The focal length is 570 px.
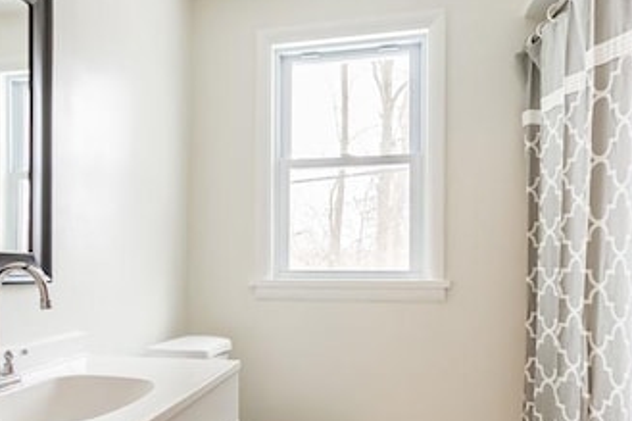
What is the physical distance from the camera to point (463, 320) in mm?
2337

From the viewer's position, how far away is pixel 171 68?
2.34 m

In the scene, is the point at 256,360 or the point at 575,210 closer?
the point at 575,210

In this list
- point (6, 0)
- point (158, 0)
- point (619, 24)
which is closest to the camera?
point (6, 0)

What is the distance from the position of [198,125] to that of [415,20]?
100 centimetres

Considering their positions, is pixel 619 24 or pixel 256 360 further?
pixel 256 360

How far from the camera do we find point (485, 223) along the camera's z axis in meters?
2.36

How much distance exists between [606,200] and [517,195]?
74 cm

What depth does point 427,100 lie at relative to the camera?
2.46 metres

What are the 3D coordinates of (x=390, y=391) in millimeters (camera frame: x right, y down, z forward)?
(295, 744, 2336)

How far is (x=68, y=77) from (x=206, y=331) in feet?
4.24

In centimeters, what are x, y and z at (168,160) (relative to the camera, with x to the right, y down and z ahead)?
(-61, -20, 228)

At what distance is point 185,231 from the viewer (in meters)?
2.48

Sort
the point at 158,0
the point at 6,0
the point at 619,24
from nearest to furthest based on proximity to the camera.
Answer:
the point at 6,0 → the point at 619,24 → the point at 158,0

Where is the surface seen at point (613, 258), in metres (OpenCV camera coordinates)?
(0.74, 0.13, 1.57)

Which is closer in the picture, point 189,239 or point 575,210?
point 575,210

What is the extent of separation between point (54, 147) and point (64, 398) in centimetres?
68

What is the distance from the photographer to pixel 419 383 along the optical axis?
233 cm

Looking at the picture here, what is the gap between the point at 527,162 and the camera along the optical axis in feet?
7.51

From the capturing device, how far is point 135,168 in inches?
77.8

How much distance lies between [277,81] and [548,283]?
1.38 m

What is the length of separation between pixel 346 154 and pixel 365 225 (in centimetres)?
32

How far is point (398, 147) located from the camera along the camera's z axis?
2522 millimetres
